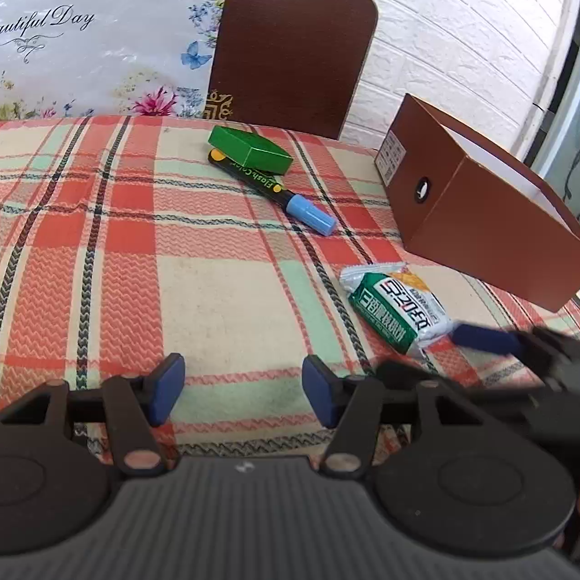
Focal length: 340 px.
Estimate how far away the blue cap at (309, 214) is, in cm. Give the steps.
Physical size ≈ 4.4 cm
Edge pixels: (288, 200), (334, 230)
Size in the image = √((334 - 288)² + (230 - 200)²) = 55 px
Distance from the camera = focal length × physical size / size in the image = 340 × 4.4 / 55 = 27.2 cm
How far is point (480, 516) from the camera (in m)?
0.037
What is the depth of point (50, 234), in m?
0.195
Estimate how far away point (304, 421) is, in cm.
14.9
